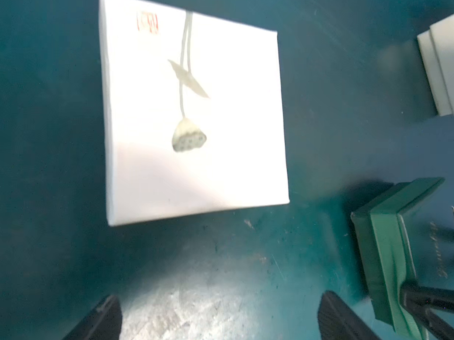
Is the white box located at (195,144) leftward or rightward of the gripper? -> Pretty sure it's left.
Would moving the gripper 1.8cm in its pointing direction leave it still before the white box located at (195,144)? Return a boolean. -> True
